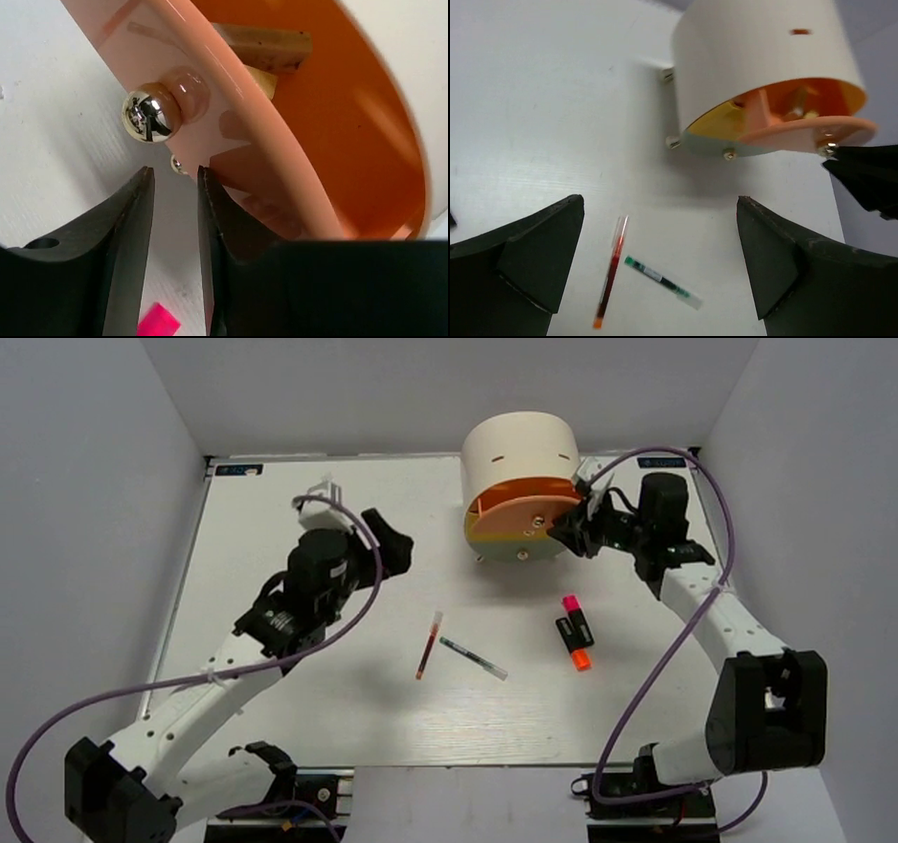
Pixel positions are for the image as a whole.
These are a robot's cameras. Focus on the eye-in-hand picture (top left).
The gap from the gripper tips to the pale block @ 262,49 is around 7.3 centimetres.
